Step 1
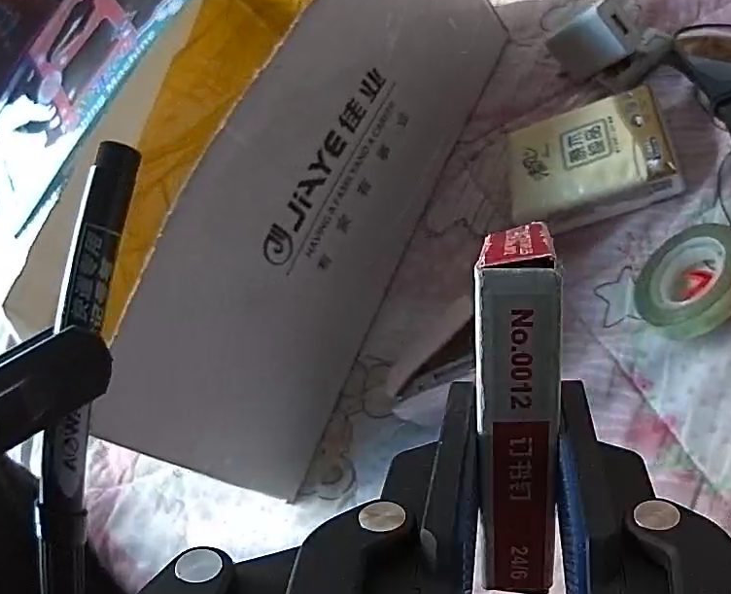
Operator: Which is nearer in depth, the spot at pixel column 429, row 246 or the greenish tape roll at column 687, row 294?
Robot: The greenish tape roll at column 687, row 294.
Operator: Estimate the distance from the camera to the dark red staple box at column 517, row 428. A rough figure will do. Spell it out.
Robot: Ten centimetres.
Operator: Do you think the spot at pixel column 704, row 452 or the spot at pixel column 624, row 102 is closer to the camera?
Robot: The spot at pixel column 704, row 452.
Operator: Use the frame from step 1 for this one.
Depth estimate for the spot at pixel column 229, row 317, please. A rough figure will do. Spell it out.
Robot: Twenty-five centimetres.
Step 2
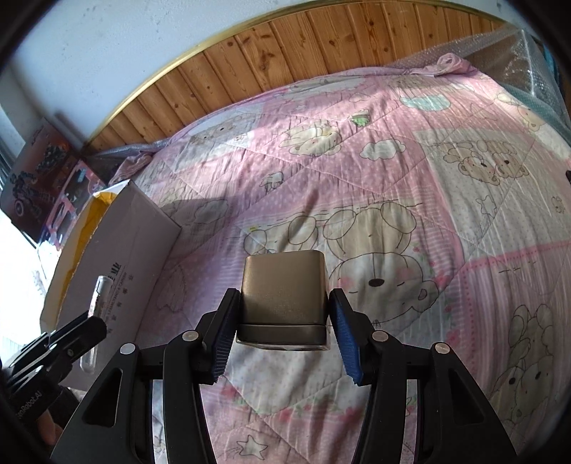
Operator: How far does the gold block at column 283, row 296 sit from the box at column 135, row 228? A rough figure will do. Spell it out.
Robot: Twenty-five centimetres.
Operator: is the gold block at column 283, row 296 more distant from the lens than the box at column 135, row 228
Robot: No.
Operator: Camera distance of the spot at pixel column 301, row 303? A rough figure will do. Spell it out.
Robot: Eleven centimetres.
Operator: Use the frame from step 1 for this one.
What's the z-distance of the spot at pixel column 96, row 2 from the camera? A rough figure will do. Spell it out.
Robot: Seventy-seven centimetres.
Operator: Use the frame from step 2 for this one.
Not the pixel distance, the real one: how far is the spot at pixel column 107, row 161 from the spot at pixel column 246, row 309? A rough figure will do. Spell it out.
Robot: Ninety-three centimetres.
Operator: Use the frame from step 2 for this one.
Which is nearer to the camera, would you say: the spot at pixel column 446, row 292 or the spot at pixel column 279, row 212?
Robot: The spot at pixel column 446, row 292.
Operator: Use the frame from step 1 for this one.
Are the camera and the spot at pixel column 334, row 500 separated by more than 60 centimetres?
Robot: No.
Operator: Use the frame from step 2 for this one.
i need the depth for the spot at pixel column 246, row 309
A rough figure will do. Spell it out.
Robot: Eleven centimetres.
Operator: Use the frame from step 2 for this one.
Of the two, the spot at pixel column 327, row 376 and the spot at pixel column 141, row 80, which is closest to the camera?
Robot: The spot at pixel column 327, row 376.
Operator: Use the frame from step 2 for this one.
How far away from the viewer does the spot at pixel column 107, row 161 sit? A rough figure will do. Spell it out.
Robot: Sixty-four centimetres.
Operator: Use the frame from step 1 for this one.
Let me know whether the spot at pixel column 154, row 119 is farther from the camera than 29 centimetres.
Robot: Yes.
